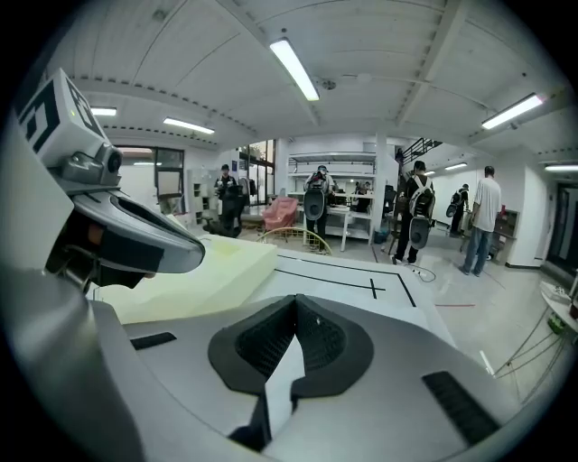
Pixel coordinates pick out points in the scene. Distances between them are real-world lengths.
What's the straight distance from the spot at <405, 214> over to the spot at <281, 267>? A rough figure will do. Answer: Best guess: 7 ft.
Which sits in front relative to the camera, the spot at <298, 281> or the spot at <314, 121>? Answer: Pretty sure it's the spot at <298, 281>.
i need the depth for the spot at <247, 140>
A rough figure will do. Answer: The camera is 12 ft from the spot at <247, 140>.
Quick one: depth of the spot at <296, 207>? A rough figure will do. Answer: Somewhere near 10 ft.
Estimate the camera's range to the spot at <281, 267>. A rough figure will do. Answer: 1 ft from the camera.
I want to know how far the spot at <374, 260> is from the camera. A rough figure will do. Answer: Roughly 7 ft.
How far is the spot at <298, 281> away from the spot at <374, 260>? A rough figure will do. Answer: Approximately 7 ft.
The spot at <405, 214> — depth? A rough figure will do. Answer: 6 ft.
